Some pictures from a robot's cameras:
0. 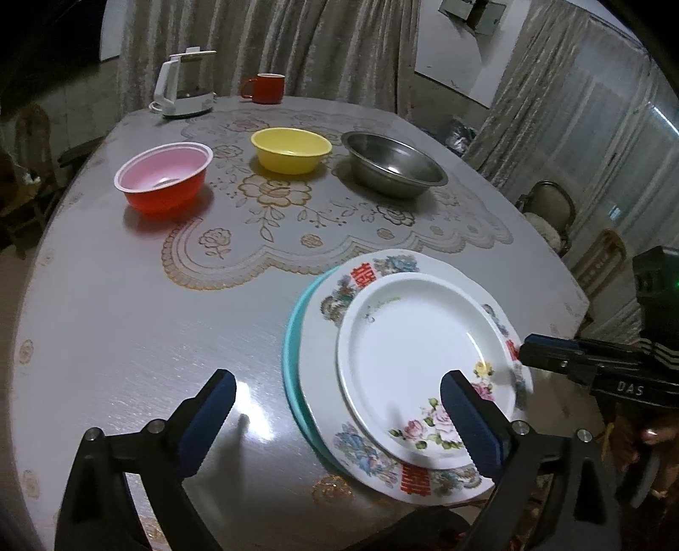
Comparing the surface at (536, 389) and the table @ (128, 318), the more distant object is the surface at (536, 389).
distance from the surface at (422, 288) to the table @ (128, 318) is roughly 249 mm
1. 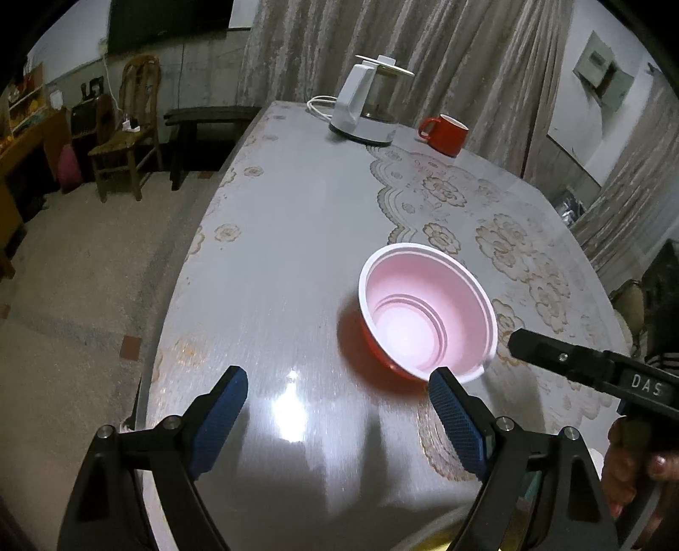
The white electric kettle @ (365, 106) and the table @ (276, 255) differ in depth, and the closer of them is the table.
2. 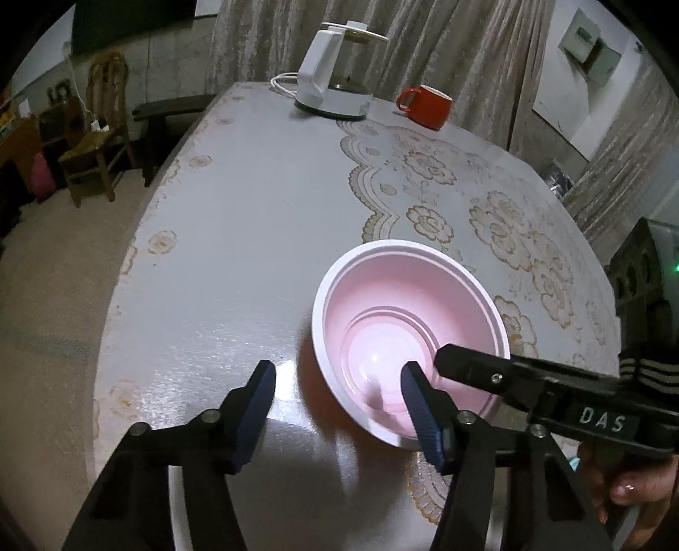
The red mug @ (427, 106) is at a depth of 422 mm.
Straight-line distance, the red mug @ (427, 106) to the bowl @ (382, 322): 510 mm.
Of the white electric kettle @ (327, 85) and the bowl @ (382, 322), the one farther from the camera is the white electric kettle.
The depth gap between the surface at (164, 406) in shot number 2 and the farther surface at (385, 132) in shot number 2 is 256 mm.
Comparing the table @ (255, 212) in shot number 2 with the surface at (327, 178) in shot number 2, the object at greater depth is the surface at (327, 178) in shot number 2.
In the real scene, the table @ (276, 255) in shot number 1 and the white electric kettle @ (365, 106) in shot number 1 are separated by 360 mm, point to point.
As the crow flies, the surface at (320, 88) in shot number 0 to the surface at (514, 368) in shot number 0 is 2041 mm.
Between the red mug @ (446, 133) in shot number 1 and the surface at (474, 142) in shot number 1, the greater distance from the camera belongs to the surface at (474, 142) in shot number 1.
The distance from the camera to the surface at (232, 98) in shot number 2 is 346 mm.
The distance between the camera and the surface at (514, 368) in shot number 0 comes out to 183 mm.
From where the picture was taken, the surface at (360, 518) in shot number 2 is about 110 mm away.
